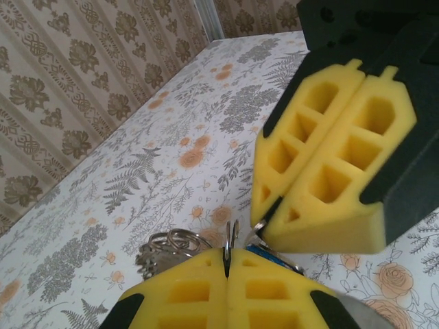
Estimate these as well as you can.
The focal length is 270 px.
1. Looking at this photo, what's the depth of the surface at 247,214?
roughly 34.5 cm
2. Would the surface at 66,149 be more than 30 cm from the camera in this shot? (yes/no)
yes
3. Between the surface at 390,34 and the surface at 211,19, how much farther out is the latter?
roughly 76.0 cm
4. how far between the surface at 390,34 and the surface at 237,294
roughly 9.5 cm
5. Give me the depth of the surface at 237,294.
roughly 6.4 cm
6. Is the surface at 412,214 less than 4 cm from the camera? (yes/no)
no
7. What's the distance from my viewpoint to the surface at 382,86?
roughly 7.6 cm
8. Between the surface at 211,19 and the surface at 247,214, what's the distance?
roughly 73.6 cm
